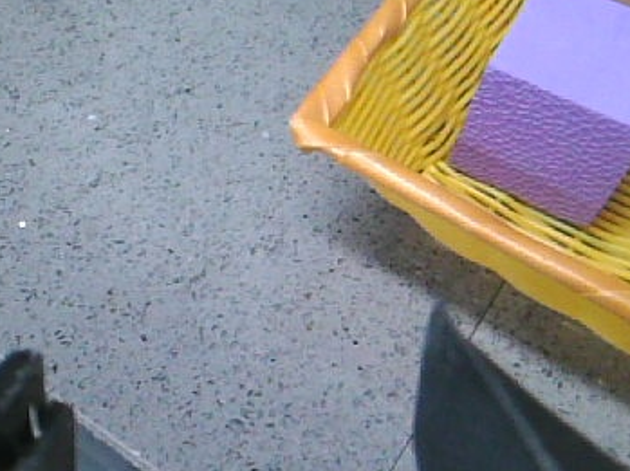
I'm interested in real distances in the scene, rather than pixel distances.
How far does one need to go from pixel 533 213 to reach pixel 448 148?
0.138 feet

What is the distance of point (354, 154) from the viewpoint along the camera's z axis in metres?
0.295

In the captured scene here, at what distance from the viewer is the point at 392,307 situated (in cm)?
35.5

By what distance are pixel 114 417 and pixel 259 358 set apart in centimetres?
5.8

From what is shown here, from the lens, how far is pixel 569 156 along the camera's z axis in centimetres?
33.5

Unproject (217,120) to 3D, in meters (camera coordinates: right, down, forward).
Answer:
(-0.044, -0.053, 0.401)

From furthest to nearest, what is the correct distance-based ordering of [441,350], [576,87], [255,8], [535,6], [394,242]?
[255,8] → [394,242] → [535,6] → [576,87] → [441,350]

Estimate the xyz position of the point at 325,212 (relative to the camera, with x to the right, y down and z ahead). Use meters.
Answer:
(0.005, -0.010, 0.378)

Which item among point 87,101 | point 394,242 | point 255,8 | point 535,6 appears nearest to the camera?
point 535,6

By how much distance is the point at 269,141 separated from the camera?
0.396 metres

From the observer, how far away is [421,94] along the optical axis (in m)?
0.362

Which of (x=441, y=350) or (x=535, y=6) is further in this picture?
(x=535, y=6)

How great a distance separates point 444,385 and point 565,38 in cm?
25.8

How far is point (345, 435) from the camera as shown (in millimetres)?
327

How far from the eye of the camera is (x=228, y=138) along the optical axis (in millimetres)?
396

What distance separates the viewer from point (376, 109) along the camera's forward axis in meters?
0.337

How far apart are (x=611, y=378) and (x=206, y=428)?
0.489 ft

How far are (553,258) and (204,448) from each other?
0.136 metres

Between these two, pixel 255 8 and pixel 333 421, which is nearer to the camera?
pixel 333 421

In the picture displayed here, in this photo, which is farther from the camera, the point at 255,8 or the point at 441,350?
the point at 255,8

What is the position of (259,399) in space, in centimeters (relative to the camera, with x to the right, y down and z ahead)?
(-2.1, 6.0, 33.2)

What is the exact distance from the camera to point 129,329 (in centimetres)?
34.2

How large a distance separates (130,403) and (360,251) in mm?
110
